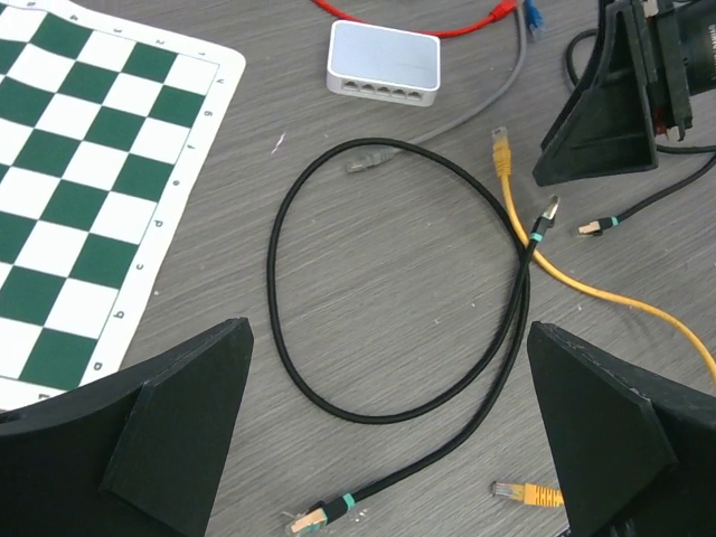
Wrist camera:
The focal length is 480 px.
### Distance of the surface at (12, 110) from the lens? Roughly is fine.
~40 cm

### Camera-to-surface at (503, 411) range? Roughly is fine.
~36 cm

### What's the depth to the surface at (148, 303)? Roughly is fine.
~36 cm

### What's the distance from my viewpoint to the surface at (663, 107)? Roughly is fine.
~29 cm

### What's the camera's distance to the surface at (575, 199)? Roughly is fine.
~44 cm

